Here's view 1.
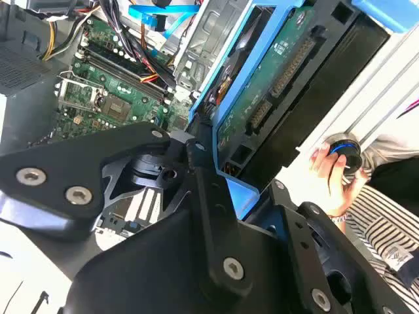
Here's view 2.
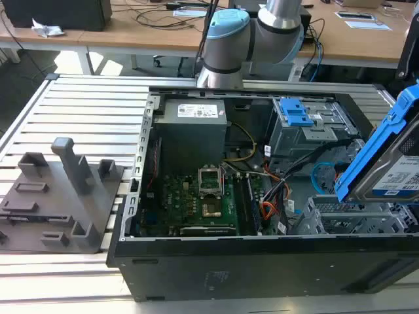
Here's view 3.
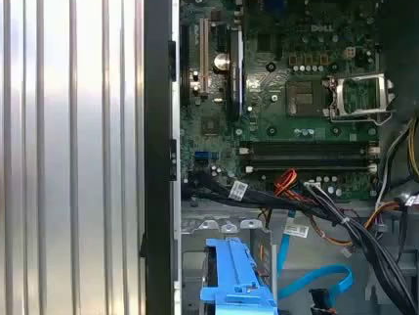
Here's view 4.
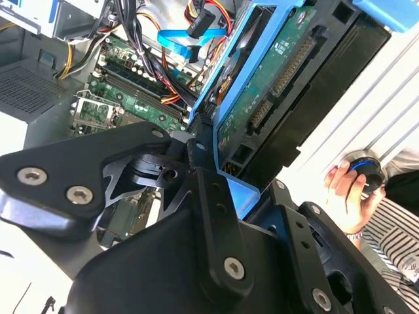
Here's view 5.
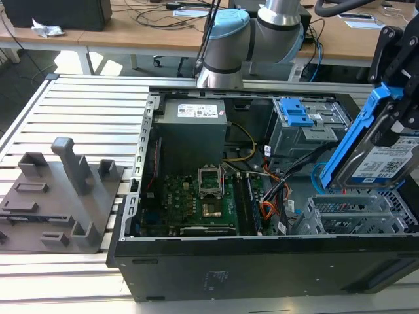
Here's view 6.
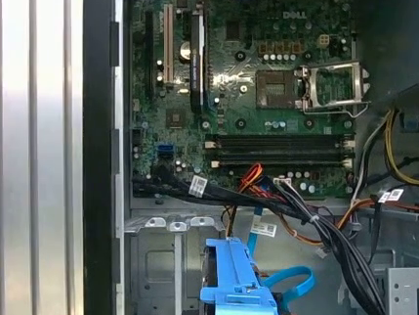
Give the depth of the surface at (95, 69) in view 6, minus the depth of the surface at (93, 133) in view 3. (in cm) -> -19.9 cm
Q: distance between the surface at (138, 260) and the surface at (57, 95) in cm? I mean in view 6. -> 21.0 cm
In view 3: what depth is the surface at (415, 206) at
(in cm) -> 38.7 cm
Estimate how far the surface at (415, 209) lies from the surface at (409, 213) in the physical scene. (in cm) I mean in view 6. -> 10.9 cm
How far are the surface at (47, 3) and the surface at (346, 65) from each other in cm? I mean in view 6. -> 34.3 cm
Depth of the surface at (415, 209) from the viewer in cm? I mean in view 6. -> 39.5 cm
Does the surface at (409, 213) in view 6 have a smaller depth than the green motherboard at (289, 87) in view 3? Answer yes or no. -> Yes
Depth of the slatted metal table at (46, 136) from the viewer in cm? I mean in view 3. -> 46.6 cm
